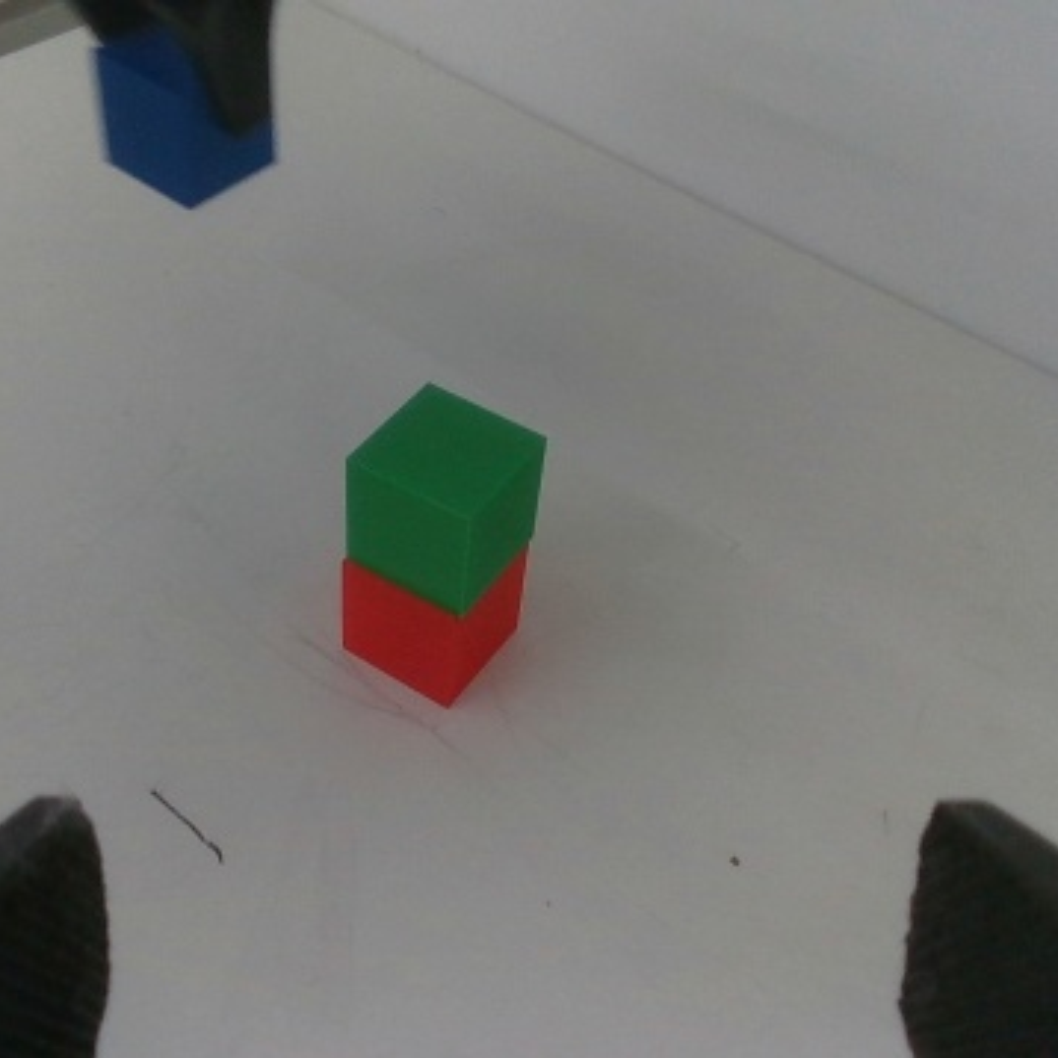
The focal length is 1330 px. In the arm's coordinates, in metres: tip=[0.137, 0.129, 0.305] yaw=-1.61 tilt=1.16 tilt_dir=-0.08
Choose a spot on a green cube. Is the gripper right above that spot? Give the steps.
Green cube: pixel (447, 468)
Spot straight below the gripper: below the picture
Error right in the picture ≈ 0.009 m
Error up in the picture ≈ 0.275 m
Picture right, in the arm's axes = (cos(yaw), sin(yaw)) = (cos(-1.61), sin(-1.61)) = (-0.039, -0.999)
Picture up, in the arm's axes = (-sin(yaw), cos(yaw)) = (0.999, -0.039)
Move = error right × picture right + error up × picture up = 0.009 × (-0.039, -0.999) + 0.275 × (0.999, -0.039) = (0.274, -0.020) m
Goal = tip + move = (0.137, 0.129) + (0.274, -0.020) = (0.411, 0.109) m
Distance to move = √(0.274² + (-0.020)²) = 0.275 m
Lined up (within 0.02 m)? 0.275 ≥ 0.02, so no
